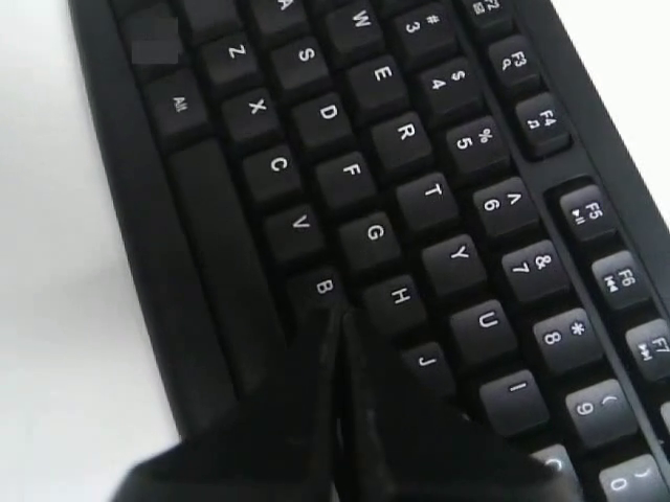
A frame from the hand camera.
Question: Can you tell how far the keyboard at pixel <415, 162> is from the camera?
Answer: I'd estimate 0.145 m.

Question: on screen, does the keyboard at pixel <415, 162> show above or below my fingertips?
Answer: The keyboard at pixel <415, 162> appears above the fingertips in the image.

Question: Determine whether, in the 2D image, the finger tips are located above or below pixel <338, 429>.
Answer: The finger tips appear above pixel <338, 429> in the 2D image.

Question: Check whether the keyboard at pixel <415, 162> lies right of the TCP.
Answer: yes

